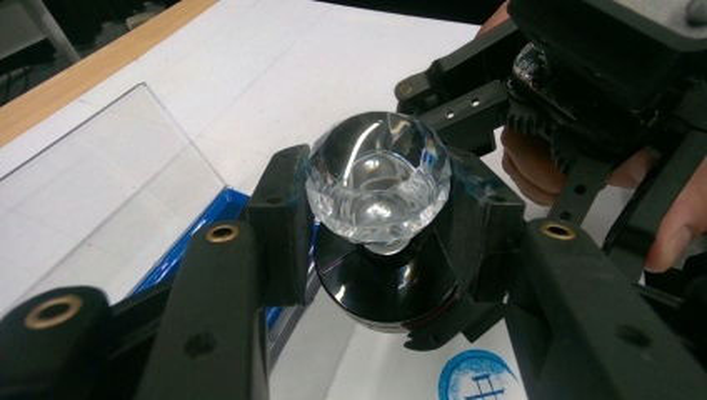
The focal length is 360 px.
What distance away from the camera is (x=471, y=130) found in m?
0.145

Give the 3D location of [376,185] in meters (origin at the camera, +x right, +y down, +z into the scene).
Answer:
(0.006, -0.004, 0.092)

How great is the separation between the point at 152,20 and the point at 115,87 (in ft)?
0.611

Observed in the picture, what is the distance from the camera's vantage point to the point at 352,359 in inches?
7.70

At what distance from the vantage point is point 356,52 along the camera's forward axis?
396mm

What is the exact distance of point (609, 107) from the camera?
117 millimetres

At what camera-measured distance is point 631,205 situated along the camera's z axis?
11.4 centimetres

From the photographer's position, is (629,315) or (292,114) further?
(292,114)

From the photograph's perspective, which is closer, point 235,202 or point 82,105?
point 235,202

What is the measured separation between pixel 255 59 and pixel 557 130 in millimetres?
343

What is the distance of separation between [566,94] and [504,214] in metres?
0.071

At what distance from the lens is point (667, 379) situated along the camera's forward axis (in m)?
0.046

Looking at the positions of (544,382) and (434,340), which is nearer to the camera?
(544,382)

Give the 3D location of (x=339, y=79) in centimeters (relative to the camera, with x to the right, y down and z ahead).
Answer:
(-1.5, -12.2, 36.4)

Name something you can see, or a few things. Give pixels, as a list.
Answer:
- clear faceted knob (379, 179)

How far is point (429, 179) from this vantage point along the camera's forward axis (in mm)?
93

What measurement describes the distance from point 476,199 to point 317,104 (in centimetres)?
28.0

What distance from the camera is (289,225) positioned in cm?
8.1
